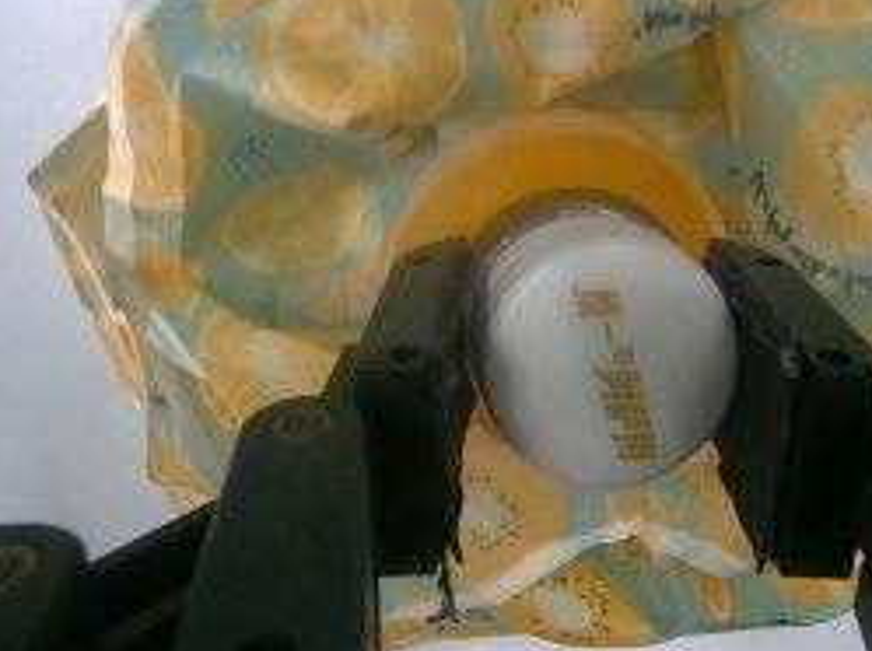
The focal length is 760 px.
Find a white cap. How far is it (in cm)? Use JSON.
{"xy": [607, 348], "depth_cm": 8.8}
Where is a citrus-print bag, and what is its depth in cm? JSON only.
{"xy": [817, 19], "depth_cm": 20.9}
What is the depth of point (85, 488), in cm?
25.6
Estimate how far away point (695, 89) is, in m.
0.23
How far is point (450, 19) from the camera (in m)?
0.17
